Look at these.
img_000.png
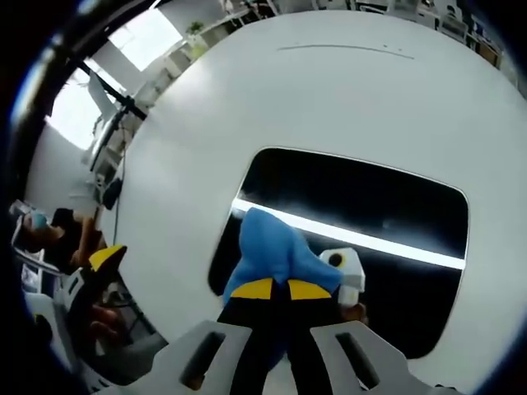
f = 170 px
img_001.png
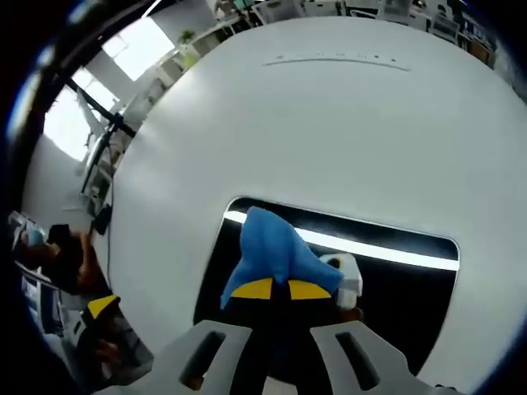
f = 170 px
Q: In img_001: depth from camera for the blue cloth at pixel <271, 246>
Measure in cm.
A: 11.6
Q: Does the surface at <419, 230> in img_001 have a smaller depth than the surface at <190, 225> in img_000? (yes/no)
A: yes
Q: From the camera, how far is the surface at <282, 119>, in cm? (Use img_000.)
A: 19.5
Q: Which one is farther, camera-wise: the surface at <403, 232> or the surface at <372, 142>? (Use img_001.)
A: surface at <372, 142>
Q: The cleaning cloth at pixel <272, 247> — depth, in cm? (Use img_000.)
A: 11.5
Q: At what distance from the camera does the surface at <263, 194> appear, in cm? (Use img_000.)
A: 16.3
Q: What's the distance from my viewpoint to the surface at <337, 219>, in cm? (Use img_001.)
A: 13.4
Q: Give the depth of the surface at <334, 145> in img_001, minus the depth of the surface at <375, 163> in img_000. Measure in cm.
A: 3.1
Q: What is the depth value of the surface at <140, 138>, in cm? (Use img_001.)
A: 39.3
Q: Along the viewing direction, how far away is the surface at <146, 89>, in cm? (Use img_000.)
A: 269.7
